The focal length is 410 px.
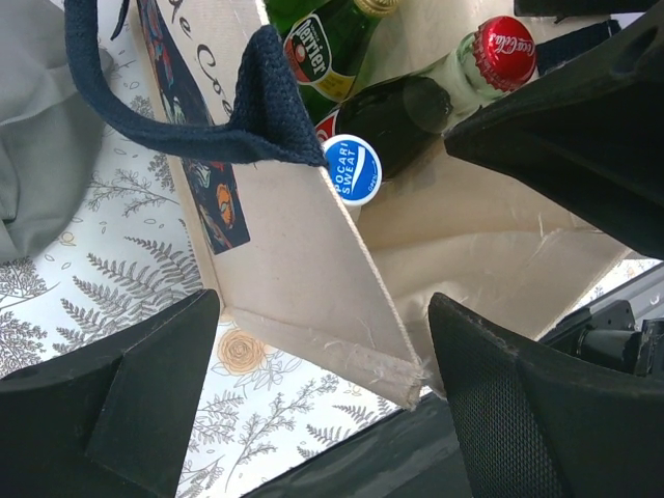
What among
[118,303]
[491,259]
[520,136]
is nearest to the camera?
[520,136]

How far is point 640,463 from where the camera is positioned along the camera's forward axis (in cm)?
5.4

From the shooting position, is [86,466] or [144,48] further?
[144,48]

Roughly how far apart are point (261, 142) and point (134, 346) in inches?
2.20

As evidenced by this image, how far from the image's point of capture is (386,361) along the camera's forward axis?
0.376ft

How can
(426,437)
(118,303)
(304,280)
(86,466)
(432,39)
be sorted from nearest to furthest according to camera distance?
(86,466) → (304,280) → (432,39) → (118,303) → (426,437)

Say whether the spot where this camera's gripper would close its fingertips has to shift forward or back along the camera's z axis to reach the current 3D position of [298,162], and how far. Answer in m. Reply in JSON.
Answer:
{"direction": "back", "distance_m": 0.048}

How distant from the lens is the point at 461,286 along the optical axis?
0.176 meters

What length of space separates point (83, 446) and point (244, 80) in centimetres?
8.6

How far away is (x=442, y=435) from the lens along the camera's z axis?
0.406m

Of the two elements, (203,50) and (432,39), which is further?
(432,39)

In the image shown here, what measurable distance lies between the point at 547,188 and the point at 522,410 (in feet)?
0.275

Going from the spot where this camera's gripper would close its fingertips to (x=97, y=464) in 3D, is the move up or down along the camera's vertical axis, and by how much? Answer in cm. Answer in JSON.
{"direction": "down", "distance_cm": 2.1}

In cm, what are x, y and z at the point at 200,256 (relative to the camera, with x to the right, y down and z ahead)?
(-10.0, 0.3, 32.9)

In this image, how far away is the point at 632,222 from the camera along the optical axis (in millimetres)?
118

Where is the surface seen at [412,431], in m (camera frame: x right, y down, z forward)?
(0.087, 0.174, 0.395)

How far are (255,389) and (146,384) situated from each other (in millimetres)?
265

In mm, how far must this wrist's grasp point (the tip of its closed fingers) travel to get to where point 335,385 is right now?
245

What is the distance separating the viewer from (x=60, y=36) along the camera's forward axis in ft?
0.959

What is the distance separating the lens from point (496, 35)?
147 millimetres

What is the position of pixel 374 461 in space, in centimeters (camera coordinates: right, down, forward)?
(4.7, 19.4, 37.7)

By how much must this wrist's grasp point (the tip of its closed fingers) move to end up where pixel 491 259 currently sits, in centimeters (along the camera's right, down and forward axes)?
(7.8, -1.5, 3.6)

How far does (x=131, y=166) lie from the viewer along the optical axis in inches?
12.61

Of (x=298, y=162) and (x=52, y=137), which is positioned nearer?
(x=298, y=162)

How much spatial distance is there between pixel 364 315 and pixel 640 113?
3.27 inches

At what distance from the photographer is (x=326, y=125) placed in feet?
0.787
